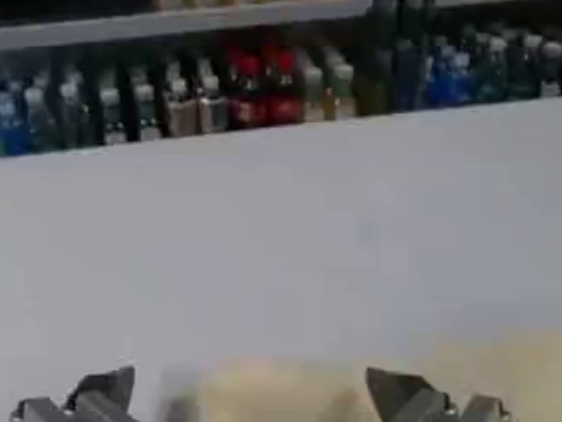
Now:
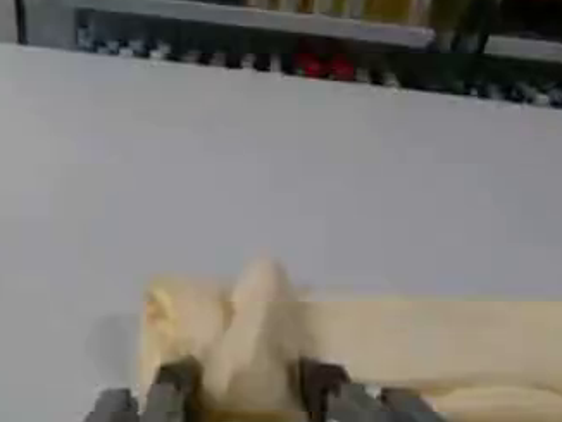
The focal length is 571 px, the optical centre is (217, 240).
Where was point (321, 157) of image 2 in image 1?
[385, 290]
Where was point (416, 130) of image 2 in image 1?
[476, 185]
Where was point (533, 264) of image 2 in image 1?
out of view
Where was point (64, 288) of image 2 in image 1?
out of view
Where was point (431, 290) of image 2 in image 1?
out of view
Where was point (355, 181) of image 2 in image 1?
[461, 333]
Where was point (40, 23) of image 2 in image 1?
out of view
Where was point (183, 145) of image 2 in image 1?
[174, 331]
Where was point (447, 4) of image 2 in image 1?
out of view
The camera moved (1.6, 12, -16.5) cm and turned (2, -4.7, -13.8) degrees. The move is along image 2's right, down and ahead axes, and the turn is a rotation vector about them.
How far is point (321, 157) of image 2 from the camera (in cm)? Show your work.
In image 1: (385, 290)
Lens distortion: small
Without the rotation = (385, 290) rotated by (-2, 4.7, 13.8) degrees = (418, 357)
Shift in y = 357 - 157 = 200 px
Pixels from centre = 357 - 240 = 117 px
Depth = (focal length * move down - pixels from centre * move ahead) / shift = (571 * 12 - 117 * (-16.5)) / 200 = (6852 - (-1930.5)) / 200 = 8782.5 / 200 = 43.9 cm
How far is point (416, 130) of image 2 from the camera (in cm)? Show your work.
In image 1: (476, 185)
Lens distortion: small
Without the rotation = (476, 185) rotated by (-2, 4.7, 13.8) degrees = (538, 275)
Shift in y = 275 - 130 = 145 px
Pixels from centre = 275 - 240 = 35 px
Depth = (focal length * move down - pixels from centre * move ahead) / shift = (571 * 12 - 35 * (-16.5)) / 145 = (6852 - (-577.5)) / 145 = 7429.5 / 145 = 51.2 cm
